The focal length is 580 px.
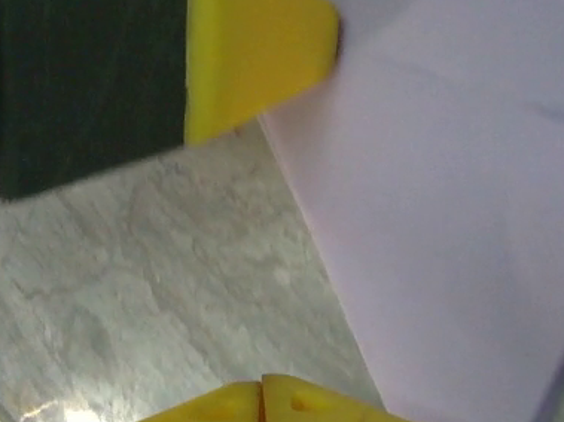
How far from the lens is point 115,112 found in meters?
0.10

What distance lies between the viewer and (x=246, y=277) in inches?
6.05

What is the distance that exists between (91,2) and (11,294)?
0.19m

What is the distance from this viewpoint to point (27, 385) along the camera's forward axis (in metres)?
0.25

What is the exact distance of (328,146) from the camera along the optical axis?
12.9 cm

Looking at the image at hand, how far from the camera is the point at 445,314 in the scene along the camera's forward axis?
0.394ft

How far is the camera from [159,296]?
17.9cm

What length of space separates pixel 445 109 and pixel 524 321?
0.139ft

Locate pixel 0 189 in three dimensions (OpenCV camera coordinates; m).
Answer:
(-0.049, -0.004, 0.099)

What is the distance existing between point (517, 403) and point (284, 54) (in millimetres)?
80

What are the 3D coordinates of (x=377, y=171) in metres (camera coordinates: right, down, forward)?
(0.020, -0.008, 0.123)

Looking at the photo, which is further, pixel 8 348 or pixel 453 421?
pixel 8 348

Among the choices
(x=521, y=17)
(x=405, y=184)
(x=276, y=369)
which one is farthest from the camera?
(x=276, y=369)

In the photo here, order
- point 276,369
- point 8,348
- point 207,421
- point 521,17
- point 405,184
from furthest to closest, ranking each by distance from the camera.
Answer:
1. point 8,348
2. point 276,369
3. point 405,184
4. point 521,17
5. point 207,421

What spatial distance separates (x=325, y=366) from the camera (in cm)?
14.3

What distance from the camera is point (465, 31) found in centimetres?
10.5

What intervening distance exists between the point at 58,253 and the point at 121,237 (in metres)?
0.04

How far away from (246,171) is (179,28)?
5.7 cm

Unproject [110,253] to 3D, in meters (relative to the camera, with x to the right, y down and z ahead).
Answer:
(-0.057, 0.014, 0.192)

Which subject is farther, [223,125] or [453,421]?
[453,421]

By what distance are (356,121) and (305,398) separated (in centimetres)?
6.2

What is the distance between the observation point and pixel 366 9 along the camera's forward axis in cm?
11.6
